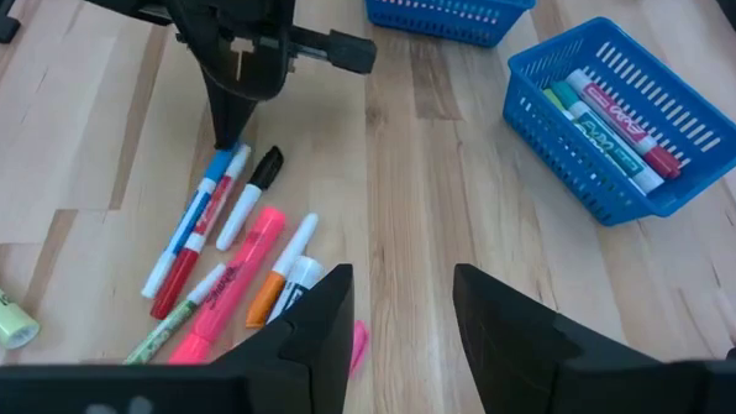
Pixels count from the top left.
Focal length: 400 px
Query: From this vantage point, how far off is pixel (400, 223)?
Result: 29.6 centimetres.
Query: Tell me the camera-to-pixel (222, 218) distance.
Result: 28.7 centimetres.
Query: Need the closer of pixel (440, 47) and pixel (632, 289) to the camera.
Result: Pixel (632, 289).
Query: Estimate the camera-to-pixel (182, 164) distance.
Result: 30.2 centimetres.
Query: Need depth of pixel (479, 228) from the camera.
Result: 30.0 centimetres.
